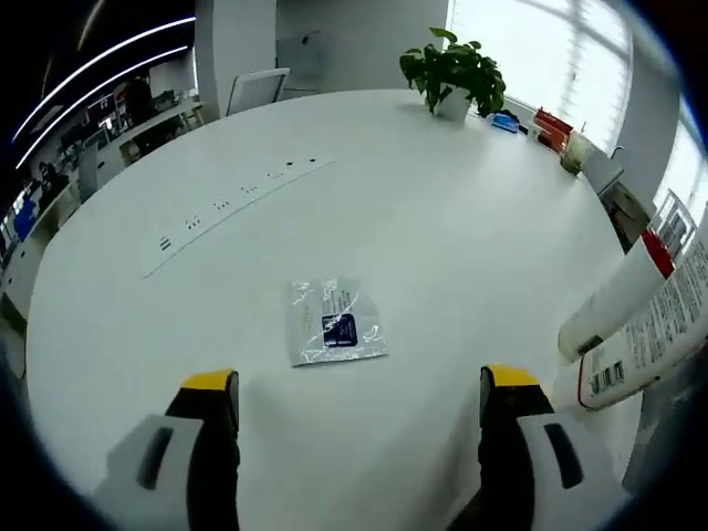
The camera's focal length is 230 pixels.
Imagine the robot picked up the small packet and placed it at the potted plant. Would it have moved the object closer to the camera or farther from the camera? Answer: farther
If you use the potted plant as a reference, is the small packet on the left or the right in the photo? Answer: left
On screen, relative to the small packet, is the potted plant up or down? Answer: up
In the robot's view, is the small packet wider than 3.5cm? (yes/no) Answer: yes
